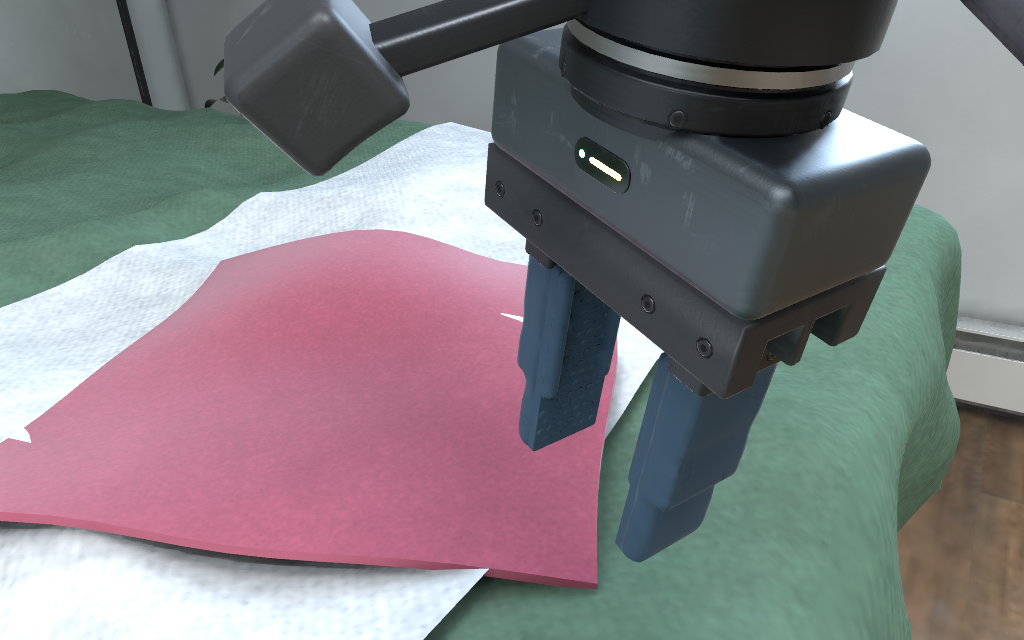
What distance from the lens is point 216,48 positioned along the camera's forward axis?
7.213 ft

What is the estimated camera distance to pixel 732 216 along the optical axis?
0.146m

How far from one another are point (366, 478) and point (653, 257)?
21.8 cm

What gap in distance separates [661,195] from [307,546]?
0.721 ft

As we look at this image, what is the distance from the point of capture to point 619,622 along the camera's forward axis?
0.881 feet

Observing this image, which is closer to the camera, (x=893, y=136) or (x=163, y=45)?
(x=893, y=136)

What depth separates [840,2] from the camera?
134 millimetres

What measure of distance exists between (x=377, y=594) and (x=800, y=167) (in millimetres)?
225

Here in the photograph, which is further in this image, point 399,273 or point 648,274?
point 399,273

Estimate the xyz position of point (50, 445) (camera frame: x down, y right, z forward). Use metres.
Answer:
(0.061, -0.225, 0.375)

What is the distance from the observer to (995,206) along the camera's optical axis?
1.333 meters

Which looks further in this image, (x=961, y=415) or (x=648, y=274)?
(x=961, y=415)

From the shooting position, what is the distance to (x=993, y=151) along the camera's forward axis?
4.269 feet

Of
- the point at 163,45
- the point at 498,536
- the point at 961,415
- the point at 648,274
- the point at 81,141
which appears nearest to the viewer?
the point at 648,274

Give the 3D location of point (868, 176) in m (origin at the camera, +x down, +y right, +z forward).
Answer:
(-0.027, 0.068, 0.147)

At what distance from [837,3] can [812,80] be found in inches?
0.64

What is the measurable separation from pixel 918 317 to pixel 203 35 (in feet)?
7.143

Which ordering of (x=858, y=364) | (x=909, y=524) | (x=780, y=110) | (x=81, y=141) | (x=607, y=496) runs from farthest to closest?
(x=909, y=524) > (x=81, y=141) > (x=858, y=364) > (x=607, y=496) > (x=780, y=110)

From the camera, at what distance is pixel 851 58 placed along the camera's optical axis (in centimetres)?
14.4

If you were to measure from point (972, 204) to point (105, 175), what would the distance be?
1353mm

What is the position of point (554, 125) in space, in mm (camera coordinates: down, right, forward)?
(-46, 10, 183)

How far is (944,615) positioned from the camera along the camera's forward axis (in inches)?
41.70

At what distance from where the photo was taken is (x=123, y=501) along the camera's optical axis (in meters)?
0.330
